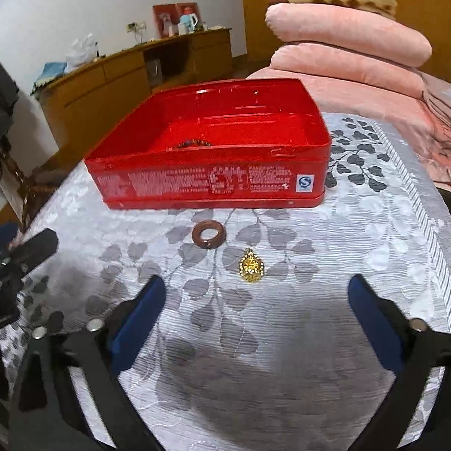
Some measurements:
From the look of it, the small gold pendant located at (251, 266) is 18 cm from the camera.
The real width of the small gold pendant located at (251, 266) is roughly 2 cm.
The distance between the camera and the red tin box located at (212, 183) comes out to 20 cm.
